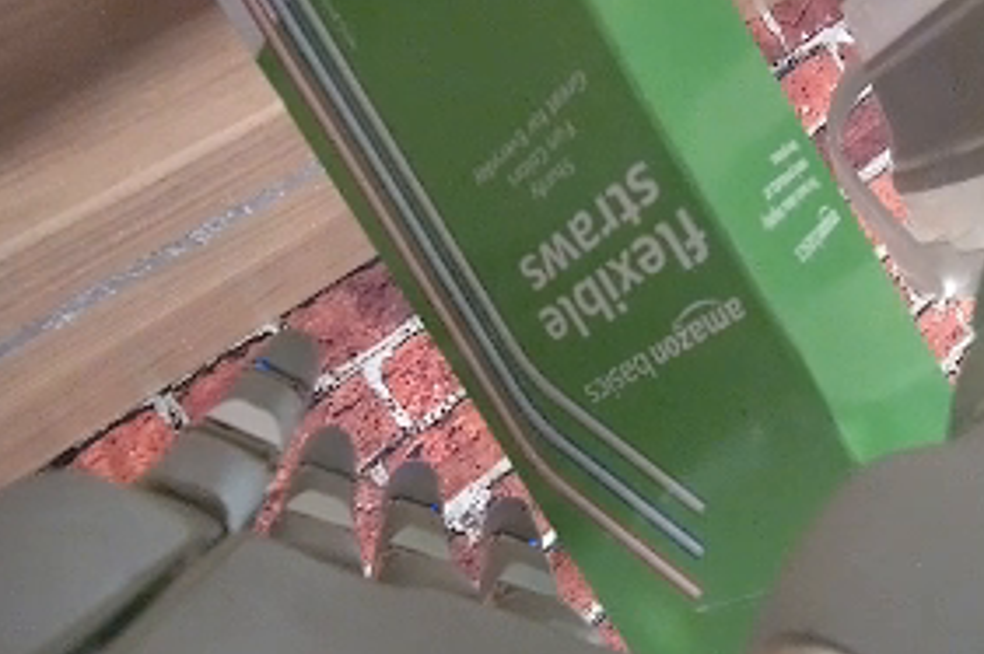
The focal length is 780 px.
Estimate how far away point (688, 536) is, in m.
0.16
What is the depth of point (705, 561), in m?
0.16
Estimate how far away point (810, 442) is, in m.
0.14
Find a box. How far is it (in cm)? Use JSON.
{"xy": [597, 197], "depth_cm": 14.1}
